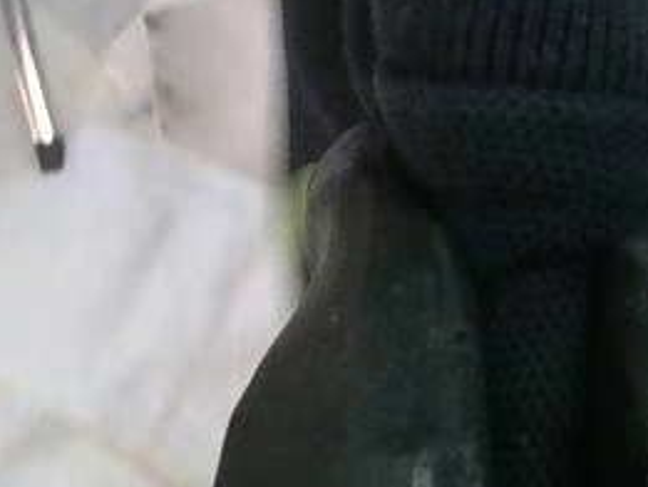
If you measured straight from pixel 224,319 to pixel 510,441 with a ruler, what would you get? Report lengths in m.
Best guess: 0.843 m.
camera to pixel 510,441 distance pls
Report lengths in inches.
Roughly 2.7 in.
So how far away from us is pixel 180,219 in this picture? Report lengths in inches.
About 38.2 in from the camera.
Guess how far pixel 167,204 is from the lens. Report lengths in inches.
It's roughly 38.7 in from the lens.
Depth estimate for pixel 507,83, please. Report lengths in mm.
Maybe 71 mm.
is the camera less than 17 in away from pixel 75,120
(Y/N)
N
